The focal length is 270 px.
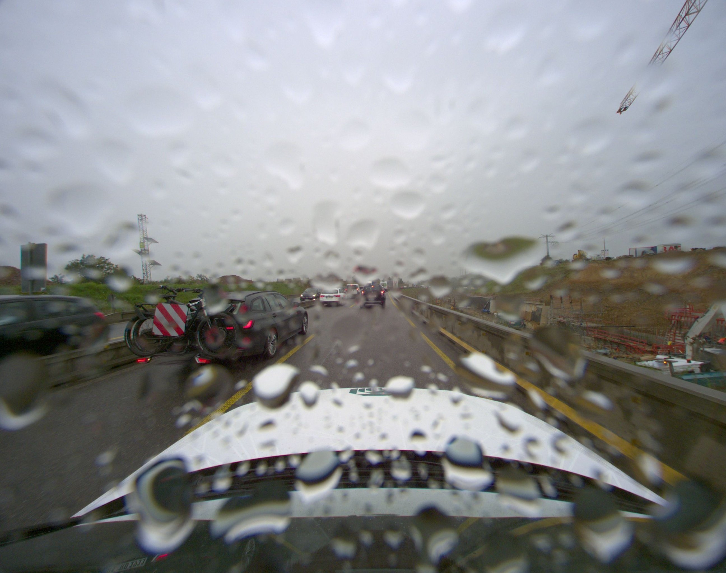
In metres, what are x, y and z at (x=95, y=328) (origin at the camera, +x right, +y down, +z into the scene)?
(-3.67, 0.58, 3.65)

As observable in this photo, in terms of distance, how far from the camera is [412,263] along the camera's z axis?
209 feet

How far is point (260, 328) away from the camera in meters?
5.24

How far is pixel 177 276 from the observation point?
4.05 meters

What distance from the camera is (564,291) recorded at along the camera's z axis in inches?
2533

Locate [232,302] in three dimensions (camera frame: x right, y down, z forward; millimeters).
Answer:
(-2299, 296, 4623)

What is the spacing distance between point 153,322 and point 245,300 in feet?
4.58

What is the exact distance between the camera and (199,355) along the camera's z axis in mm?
4114

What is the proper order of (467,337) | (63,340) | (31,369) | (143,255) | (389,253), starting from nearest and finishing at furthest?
(63,340), (31,369), (467,337), (143,255), (389,253)

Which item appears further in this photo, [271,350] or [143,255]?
[143,255]

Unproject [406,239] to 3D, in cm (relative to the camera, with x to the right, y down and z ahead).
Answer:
(889, -1054, 6325)

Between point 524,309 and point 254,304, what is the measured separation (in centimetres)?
8101

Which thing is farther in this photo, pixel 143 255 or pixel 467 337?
pixel 143 255

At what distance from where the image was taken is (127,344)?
150 inches

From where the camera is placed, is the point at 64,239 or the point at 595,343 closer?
the point at 64,239

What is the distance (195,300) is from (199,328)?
45 cm

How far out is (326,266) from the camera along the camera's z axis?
20240mm

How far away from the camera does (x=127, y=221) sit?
3.87 m

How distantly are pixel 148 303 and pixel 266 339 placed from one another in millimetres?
1797

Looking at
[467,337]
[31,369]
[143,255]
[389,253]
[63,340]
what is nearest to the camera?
[63,340]

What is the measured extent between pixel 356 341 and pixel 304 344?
141 centimetres

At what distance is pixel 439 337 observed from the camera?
26.0 feet

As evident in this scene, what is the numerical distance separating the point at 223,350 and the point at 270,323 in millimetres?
1337
